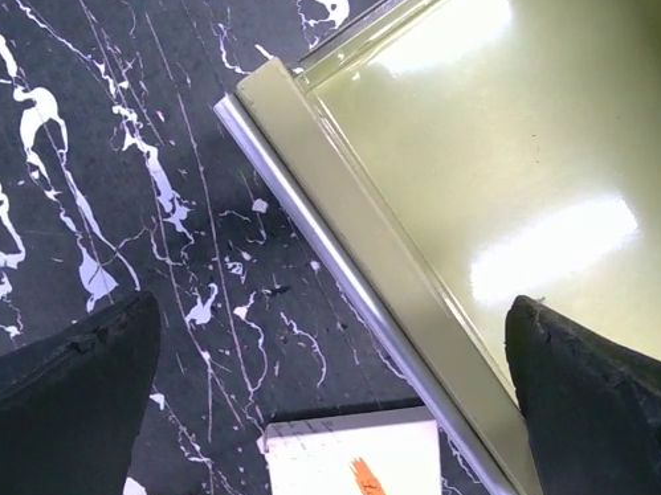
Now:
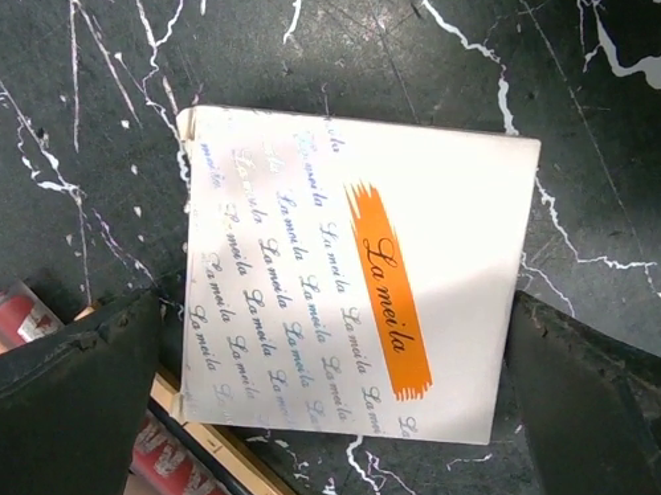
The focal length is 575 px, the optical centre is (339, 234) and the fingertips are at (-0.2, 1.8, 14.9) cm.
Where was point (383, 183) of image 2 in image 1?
[365, 454]
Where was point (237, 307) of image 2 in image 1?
out of view
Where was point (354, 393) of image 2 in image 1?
out of view
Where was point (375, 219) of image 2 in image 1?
[364, 471]
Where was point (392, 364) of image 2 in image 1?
out of view
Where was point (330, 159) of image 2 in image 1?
[337, 448]
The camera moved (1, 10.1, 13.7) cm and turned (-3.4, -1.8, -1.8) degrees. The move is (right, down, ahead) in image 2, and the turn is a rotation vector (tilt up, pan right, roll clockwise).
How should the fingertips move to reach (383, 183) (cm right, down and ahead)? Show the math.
In image 1: (365, 454)
Lens distortion: small
Without the rotation = (365, 454) rotated by (3.4, 1.8, 1.8) degrees = (376, 417)
Shift in y = 417 - 183 = 234 px
Pixels from centre = 417 - 234 = 183 px
Depth = (focal length * move down - pixels from centre * move ahead) / shift = (575 * 10.1 - 183 * 13.7) / 234 = (5807.5 - 2507.1) / 234 = 3300.4 / 234 = 14.1 cm
Right of the camera = (x - centre x) * depth / focal length = (383 - 339) * 14.1 / 575 = 1.1 cm
Down from the camera = (y - centre y) * depth / focal length = (183 - 234) * 14.1 / 575 = -1.3 cm
From the fingertips = (right, down, depth) - fingertips = (1.1, -1.3, 14.1) - (-0.2, 1.8, 14.9) = (1.3, -3.1, -0.8) cm
Would the fingertips close on that exact spot? no
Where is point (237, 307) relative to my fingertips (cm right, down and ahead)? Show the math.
In image 1: out of view, so can't triangulate
Estimated depth ≈ 13.8 cm
Right of the camera = (x - centre x) * depth / focal length = (237 - 339) * 13.8 / 575 = -2.4 cm
Down from the camera = (y - centre y) * depth / focal length = (307 - 234) * 13.8 / 575 = 1.8 cm
From the fingertips = (right, down, depth) - fingertips = (-2.4, 1.8, 13.8) - (-0.2, 1.8, 14.9) = (-2.2, 0.0, -1.1) cm
Would the fingertips close on that exact spot? maybe
